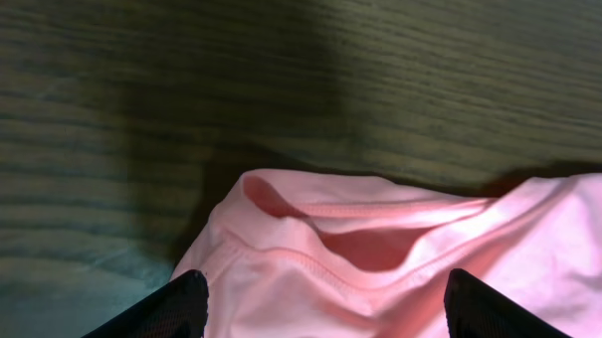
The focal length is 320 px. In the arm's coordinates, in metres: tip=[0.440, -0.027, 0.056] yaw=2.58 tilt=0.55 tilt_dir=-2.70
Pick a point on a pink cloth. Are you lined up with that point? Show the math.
Pink cloth: pixel (325, 252)
Going straight down, the gripper lands at: (284, 247)
Gap right in the picture ≈ 0.020 m
Gap up in the picture ≈ -0.004 m
Picture right, in the arm's axes = (cos(yaw), sin(yaw)) = (cos(2.58), sin(2.58)) = (-0.846, 0.533)
Picture up, in the arm's axes = (-sin(yaw), cos(yaw)) = (-0.533, -0.846)
Move = gap right × picture right + gap up × picture up = 0.020 × (-0.846, 0.533) + (-0.004) × (-0.533, -0.846) = (-0.015, 0.014) m
Goal = tip + move = (0.440, -0.027) + (-0.015, 0.014) = (0.425, -0.013) m
Length of the move = √((-0.015)² + 0.014²) = 0.021 m
Lined up (within 0.02 m)? 0.021 ≥ 0.02, so no
